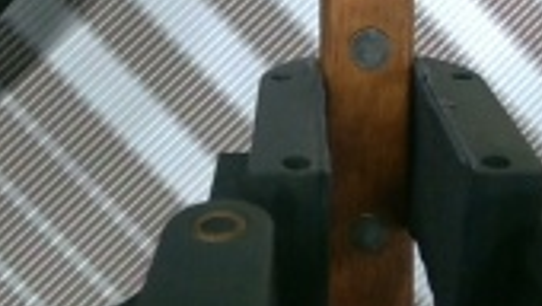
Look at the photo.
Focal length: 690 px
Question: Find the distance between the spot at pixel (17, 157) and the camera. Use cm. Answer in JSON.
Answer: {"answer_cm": 16.0}

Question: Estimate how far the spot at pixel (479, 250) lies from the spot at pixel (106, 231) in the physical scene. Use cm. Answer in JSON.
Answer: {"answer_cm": 10.7}

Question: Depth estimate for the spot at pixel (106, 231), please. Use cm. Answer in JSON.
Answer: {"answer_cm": 16.2}

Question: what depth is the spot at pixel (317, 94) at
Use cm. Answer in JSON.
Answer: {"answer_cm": 8.7}

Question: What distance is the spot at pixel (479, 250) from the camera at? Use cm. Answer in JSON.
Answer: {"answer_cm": 7.3}

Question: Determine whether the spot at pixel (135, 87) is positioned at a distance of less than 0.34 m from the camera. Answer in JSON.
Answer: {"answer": true}

